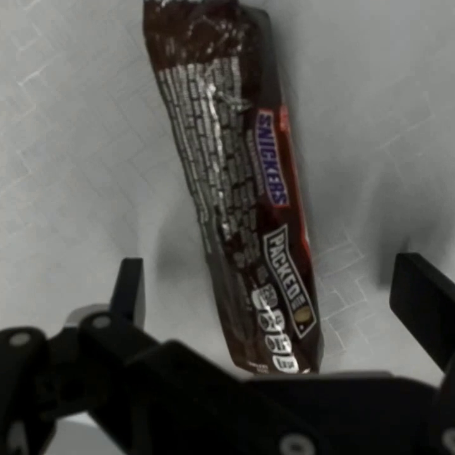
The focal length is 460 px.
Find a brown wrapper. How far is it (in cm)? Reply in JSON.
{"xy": [210, 40], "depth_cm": 12.2}
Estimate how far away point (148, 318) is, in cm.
18.4
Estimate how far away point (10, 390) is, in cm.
8.9
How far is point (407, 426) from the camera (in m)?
0.080
